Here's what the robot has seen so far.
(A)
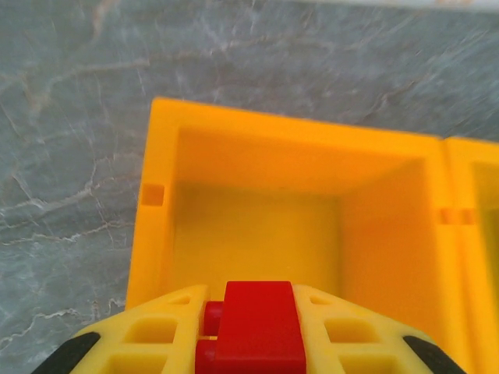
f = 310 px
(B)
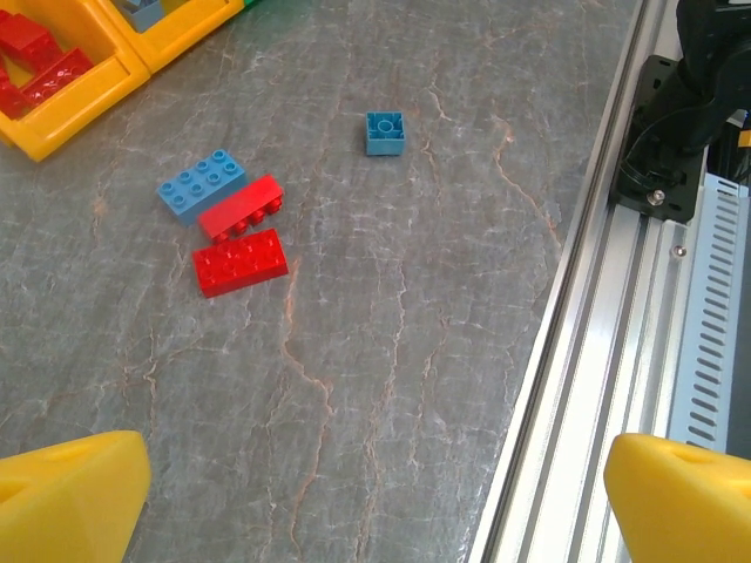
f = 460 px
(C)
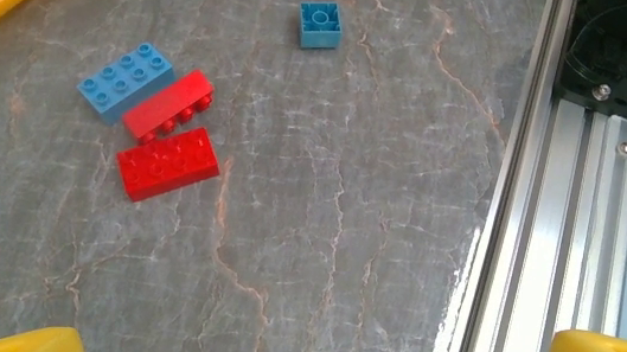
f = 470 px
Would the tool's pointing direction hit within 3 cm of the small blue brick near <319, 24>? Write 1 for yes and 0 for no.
1
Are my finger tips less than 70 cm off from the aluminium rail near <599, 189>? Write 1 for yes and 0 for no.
1
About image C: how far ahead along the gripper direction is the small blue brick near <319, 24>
Only counting the approach direction, the small blue brick near <319, 24> is forward of the fingertip plane by 32.7 cm.
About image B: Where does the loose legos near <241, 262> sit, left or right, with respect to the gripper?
To center on the loose legos near <241, 262>, the arm must translate left.
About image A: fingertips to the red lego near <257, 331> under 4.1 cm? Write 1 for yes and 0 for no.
1
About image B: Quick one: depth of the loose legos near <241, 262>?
The range from the camera to the loose legos near <241, 262> is 33.7 cm.
